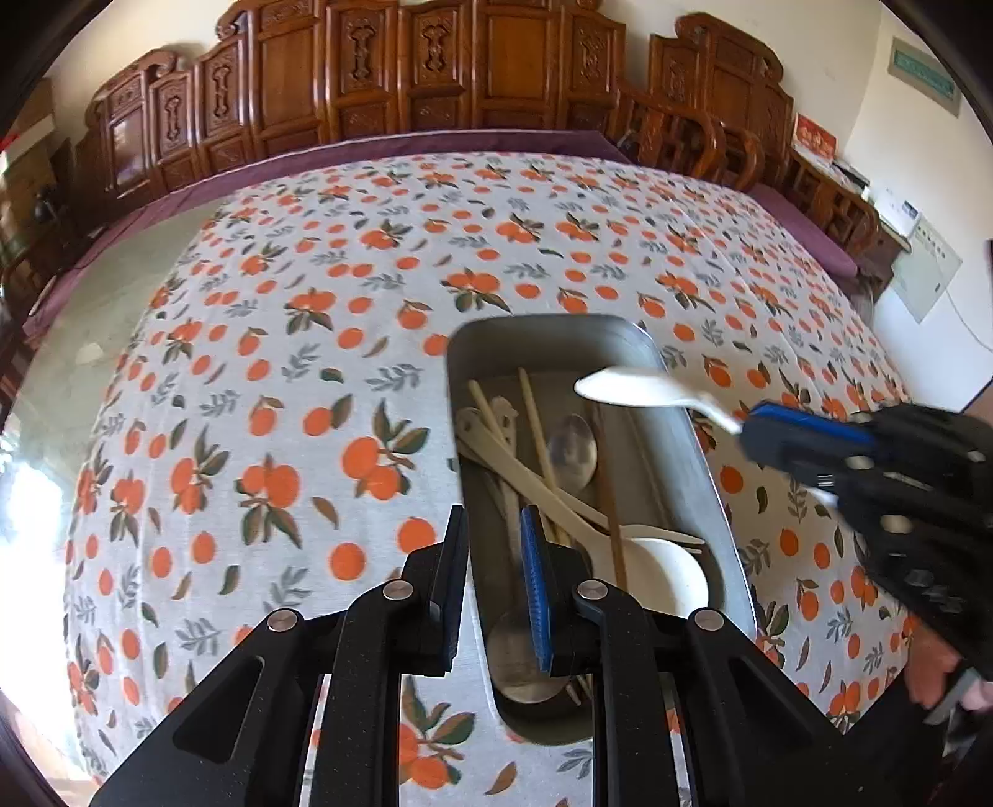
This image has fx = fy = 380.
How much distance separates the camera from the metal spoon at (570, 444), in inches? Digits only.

8.5

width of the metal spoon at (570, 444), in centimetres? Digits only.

2.7

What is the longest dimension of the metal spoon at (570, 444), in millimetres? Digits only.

42

